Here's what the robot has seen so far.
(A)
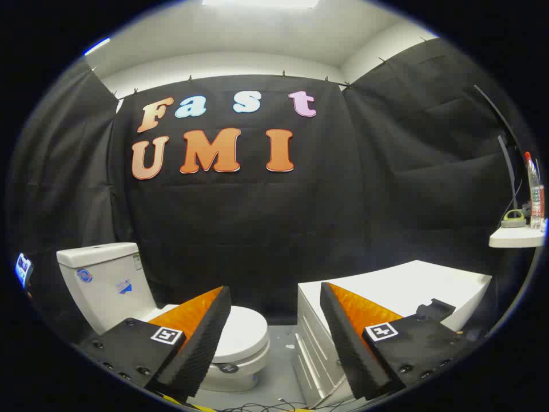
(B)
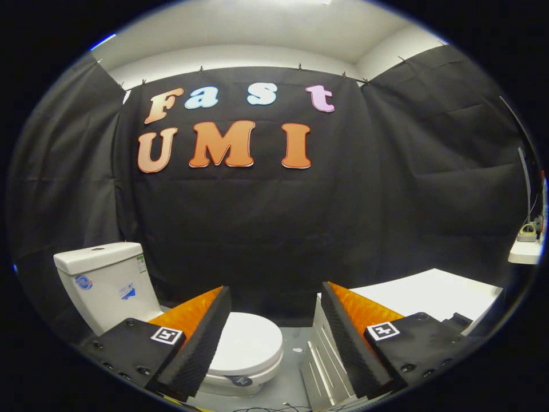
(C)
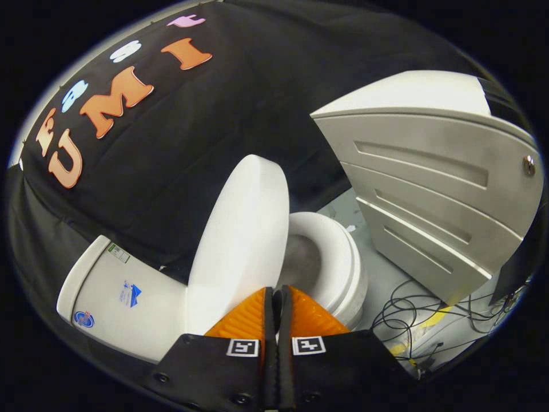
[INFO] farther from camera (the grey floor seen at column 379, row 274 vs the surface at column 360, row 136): grey floor seen at column 379, row 274
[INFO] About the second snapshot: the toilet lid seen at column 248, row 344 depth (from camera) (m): 0.43
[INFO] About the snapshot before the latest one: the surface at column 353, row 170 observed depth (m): 1.18
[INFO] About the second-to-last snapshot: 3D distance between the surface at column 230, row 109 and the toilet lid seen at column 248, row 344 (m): 1.53
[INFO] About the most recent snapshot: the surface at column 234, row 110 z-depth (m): 0.89
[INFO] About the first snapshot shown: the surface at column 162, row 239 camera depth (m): 1.22
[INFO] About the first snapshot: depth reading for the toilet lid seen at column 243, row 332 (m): 0.48
